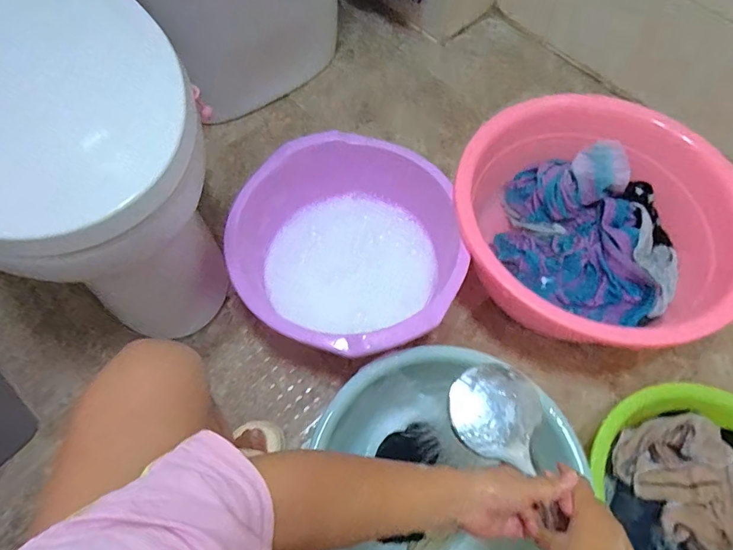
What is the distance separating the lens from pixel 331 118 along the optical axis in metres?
1.035

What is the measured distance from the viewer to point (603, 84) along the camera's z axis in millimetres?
1069

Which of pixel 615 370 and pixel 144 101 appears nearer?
pixel 615 370

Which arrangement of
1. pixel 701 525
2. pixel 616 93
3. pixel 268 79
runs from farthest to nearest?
pixel 616 93, pixel 268 79, pixel 701 525

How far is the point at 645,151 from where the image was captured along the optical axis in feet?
2.612

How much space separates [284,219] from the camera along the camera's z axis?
84.6cm

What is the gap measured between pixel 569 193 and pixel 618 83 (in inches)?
16.31

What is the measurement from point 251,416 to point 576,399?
1.779 feet

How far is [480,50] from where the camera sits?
44.07 inches

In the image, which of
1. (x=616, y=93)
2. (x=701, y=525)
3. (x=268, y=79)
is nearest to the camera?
(x=701, y=525)

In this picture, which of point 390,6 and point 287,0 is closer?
point 287,0

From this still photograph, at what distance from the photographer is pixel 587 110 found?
774mm

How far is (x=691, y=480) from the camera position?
65.4 cm

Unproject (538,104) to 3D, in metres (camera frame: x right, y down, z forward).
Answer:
(0.293, -0.291, 0.781)

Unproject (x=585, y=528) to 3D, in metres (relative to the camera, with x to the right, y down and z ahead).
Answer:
(0.201, 0.233, 0.423)

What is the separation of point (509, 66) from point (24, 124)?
1.015 metres

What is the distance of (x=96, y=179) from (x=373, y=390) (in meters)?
0.748

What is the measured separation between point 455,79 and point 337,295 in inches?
24.24

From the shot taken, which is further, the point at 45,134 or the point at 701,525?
the point at 45,134

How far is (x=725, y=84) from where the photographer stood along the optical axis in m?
0.903

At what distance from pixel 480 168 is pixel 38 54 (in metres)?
0.738

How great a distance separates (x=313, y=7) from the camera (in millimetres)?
872

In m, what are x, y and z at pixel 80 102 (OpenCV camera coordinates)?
(-0.538, -0.324, 0.865)
